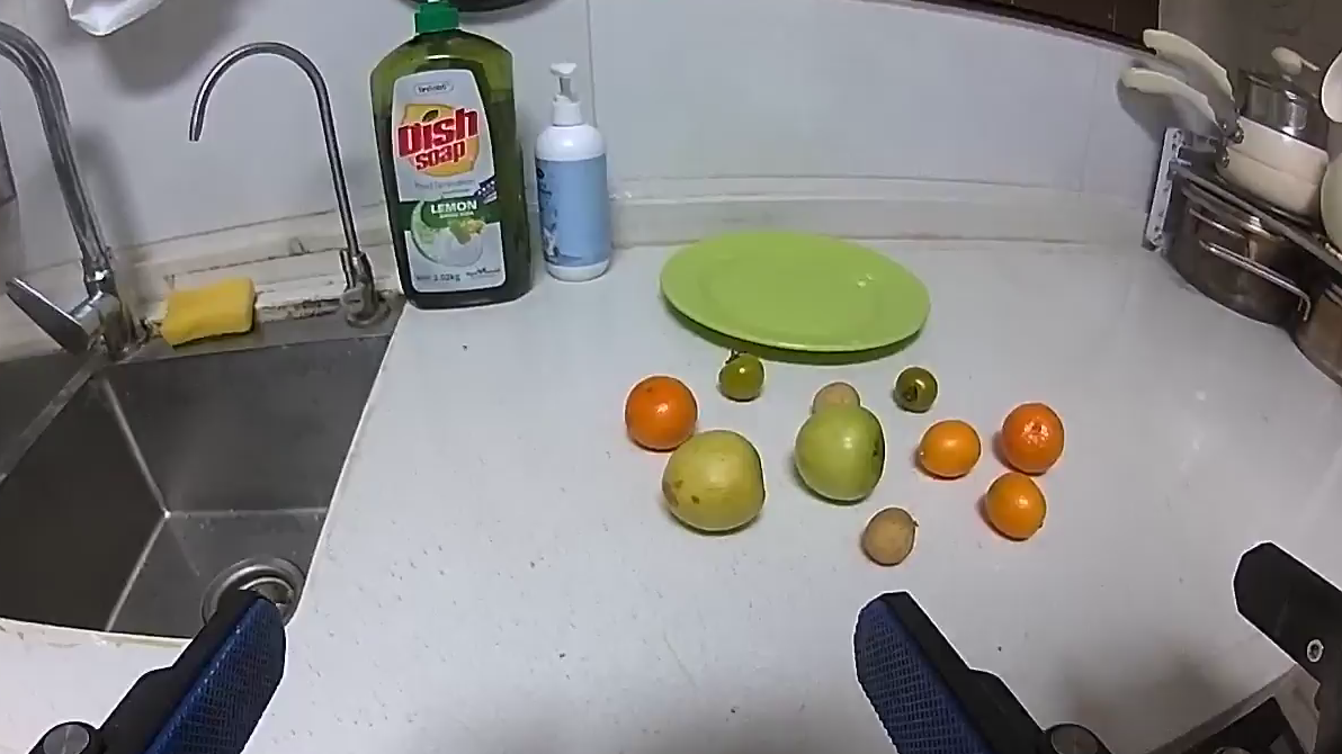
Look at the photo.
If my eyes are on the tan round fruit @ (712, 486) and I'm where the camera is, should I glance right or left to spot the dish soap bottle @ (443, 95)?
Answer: Left.
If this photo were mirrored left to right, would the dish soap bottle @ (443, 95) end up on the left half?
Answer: No.
